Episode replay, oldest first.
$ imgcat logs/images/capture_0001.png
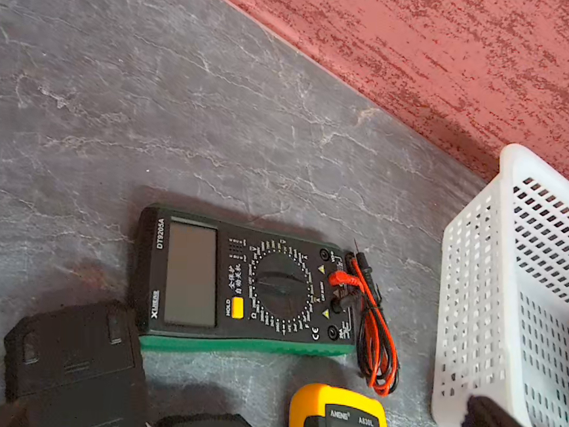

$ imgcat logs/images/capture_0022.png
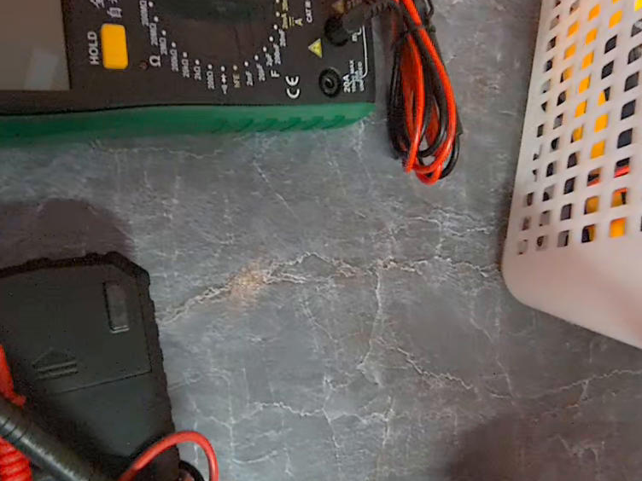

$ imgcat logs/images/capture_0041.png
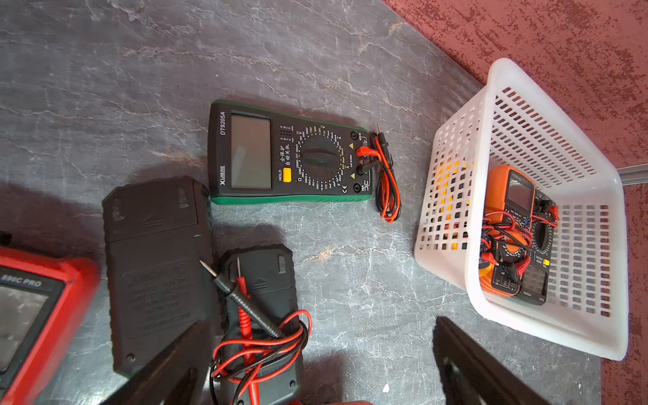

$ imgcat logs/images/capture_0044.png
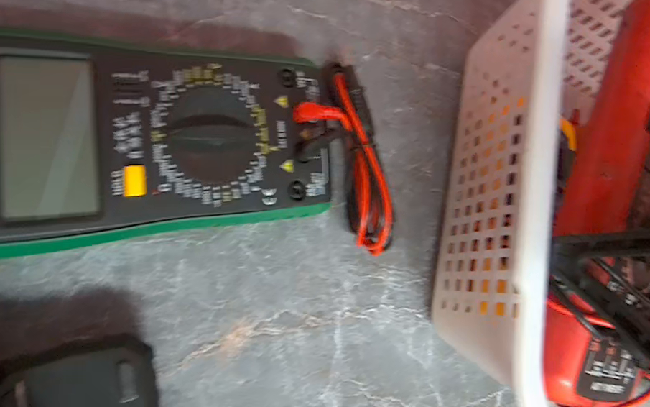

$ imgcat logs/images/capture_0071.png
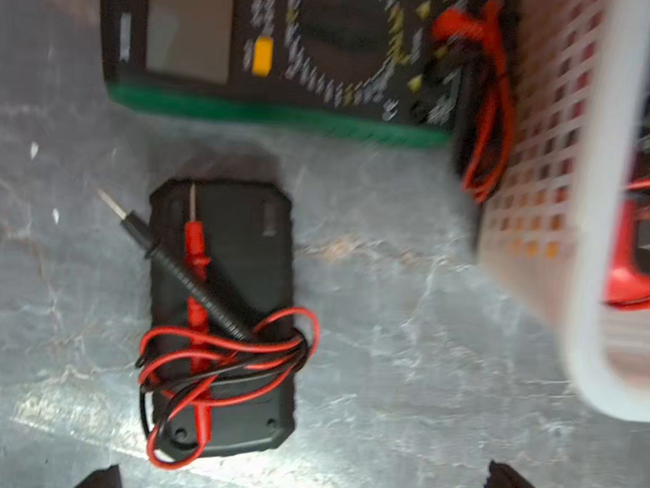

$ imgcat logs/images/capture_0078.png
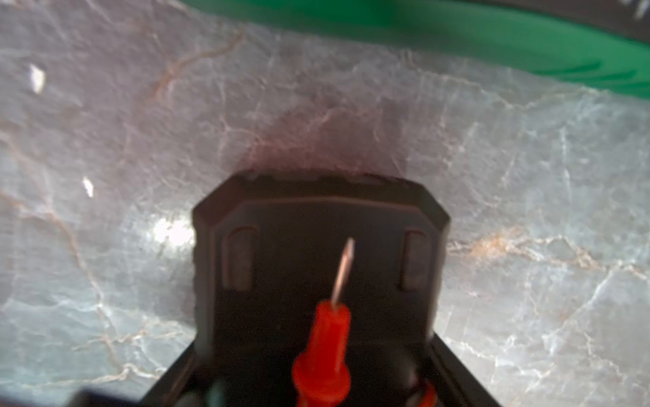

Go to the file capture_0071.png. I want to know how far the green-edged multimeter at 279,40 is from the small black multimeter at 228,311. Around 11.4 cm.
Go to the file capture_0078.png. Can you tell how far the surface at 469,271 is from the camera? Around 10.5 cm.
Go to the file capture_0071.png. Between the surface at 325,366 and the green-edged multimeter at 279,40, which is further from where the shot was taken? The surface at 325,366.
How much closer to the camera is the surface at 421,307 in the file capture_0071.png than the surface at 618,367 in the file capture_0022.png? 9.8 cm.
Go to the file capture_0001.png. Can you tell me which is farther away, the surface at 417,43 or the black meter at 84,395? The surface at 417,43.
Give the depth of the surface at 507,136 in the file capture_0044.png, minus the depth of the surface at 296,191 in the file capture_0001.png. -13.4 cm.
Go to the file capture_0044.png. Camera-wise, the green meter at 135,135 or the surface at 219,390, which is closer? The green meter at 135,135.
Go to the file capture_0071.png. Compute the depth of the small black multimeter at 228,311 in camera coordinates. Around 15.6 cm.
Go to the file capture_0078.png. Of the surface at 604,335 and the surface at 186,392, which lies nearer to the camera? The surface at 186,392.
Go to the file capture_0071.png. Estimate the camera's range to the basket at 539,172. Around 17.6 cm.
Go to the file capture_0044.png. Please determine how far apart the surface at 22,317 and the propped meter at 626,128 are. Around 27.9 cm.
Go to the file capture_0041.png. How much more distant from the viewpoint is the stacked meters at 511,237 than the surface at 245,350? Around 14.5 cm.
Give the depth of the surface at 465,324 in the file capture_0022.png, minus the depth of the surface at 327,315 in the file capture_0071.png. 6.2 cm.
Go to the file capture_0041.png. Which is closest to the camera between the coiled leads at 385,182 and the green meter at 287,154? The green meter.
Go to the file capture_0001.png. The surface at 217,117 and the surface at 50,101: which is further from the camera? The surface at 217,117.
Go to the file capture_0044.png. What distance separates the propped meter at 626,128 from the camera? Around 22.4 cm.
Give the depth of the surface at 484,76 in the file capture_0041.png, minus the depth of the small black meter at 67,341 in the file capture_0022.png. 27.8 cm.
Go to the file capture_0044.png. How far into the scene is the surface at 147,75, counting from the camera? Around 21.3 cm.
